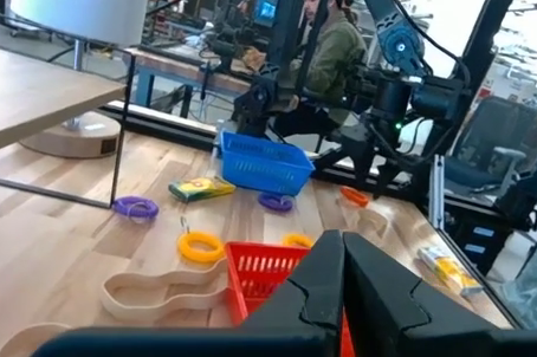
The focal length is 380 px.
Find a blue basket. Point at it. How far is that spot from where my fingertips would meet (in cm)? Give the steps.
Where the fingertips would meet: pixel (339, 254), depth ≈ 11.0 cm
Blue basket: pixel (266, 166), depth ≈ 61.3 cm
Forward = object depth - fingertip depth = 61.3 - 11.0 = 50.3 cm
Right of the fingertips ≈ -7.0 cm
Down from the fingertips ≈ -5.3 cm
Straight-line distance = √(forward² + right² + down²) = √(50.3² + (-7.0)² + (-5.3)²) = 51.1 cm
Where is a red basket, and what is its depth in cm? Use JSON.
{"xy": [260, 263], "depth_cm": 37.9}
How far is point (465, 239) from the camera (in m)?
0.894
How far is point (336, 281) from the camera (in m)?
0.075
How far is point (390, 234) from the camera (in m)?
0.624
